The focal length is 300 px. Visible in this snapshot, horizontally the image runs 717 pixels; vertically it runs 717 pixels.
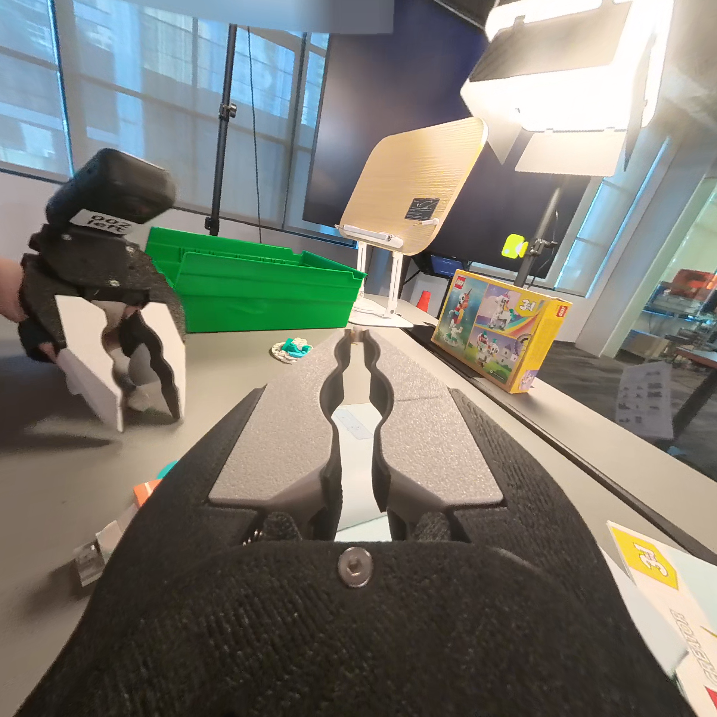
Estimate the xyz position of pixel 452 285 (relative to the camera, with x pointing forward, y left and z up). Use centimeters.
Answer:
(54.7, -17.1, 13.3)

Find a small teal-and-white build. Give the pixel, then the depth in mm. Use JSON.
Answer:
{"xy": [291, 349], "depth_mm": 381}

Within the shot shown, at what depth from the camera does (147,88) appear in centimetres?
217.0

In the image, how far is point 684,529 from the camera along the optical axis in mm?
250

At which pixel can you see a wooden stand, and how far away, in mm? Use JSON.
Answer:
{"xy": [415, 186], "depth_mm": 567}

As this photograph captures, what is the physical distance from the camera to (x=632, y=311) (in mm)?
4242

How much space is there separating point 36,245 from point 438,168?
1.807 feet

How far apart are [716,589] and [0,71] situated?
3654 mm

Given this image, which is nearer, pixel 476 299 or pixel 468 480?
pixel 468 480

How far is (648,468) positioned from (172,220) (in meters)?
3.110

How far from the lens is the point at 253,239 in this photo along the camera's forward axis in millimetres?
2759

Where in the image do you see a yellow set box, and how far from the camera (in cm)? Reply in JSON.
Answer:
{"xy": [500, 329], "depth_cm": 45.3}

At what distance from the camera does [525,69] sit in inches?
15.48

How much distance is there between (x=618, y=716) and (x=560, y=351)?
4.990m

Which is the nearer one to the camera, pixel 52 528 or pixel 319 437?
pixel 319 437

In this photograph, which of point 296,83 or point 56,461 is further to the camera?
point 296,83

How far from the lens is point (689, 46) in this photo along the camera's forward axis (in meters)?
2.453

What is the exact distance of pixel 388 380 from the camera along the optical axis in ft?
0.327

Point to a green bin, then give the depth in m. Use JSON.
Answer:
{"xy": [252, 287], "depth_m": 0.402}

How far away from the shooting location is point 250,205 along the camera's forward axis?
265.9cm

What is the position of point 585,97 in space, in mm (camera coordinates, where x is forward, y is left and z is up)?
(436, -329, 378)
